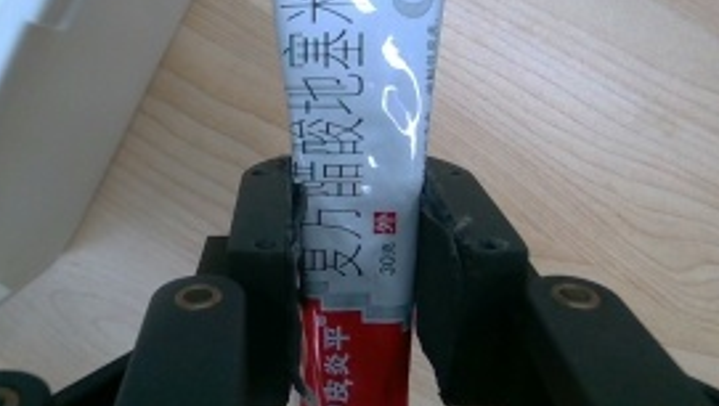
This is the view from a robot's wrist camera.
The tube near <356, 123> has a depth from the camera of 87 millimeters.
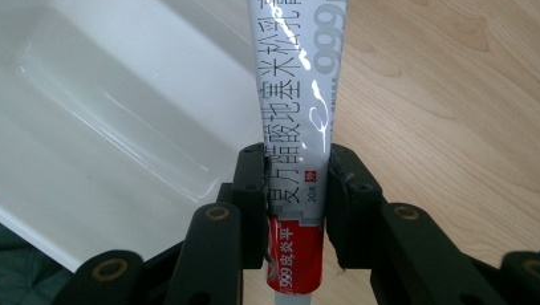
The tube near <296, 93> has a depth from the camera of 84 millimeters.
